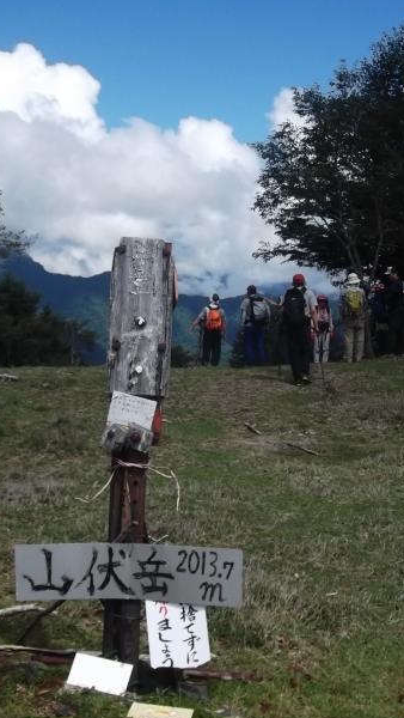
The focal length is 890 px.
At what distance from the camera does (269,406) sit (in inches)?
665

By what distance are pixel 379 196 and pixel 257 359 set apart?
8.46 m

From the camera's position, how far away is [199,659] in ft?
16.0

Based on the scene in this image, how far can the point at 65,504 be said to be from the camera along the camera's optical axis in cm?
954

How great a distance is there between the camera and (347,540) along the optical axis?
27.8ft

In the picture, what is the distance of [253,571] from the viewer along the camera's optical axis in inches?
281

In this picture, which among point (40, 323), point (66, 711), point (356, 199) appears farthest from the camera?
point (40, 323)

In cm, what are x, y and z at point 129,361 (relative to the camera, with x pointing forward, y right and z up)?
(492, -40, -2)

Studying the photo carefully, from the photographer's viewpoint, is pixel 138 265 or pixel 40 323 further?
pixel 40 323

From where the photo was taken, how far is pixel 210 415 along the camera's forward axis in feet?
53.5

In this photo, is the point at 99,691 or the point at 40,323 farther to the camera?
the point at 40,323

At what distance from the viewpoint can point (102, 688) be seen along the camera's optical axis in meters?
4.66

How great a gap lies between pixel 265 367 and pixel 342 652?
16.8m

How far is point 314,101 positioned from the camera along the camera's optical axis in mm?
30441

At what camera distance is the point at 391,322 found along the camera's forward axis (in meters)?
26.0

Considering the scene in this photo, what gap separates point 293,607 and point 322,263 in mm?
30209

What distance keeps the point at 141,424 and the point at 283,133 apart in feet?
91.0

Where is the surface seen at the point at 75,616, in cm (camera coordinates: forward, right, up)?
(611, -86, -175)

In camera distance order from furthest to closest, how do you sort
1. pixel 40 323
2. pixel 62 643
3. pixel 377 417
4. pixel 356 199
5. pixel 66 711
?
pixel 40 323 → pixel 356 199 → pixel 377 417 → pixel 62 643 → pixel 66 711

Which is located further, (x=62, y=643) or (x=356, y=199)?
(x=356, y=199)

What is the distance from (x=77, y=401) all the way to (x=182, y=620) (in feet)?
40.4

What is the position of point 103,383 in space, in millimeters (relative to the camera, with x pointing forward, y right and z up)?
(19077, -2104, -522)

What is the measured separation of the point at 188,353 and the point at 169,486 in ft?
201
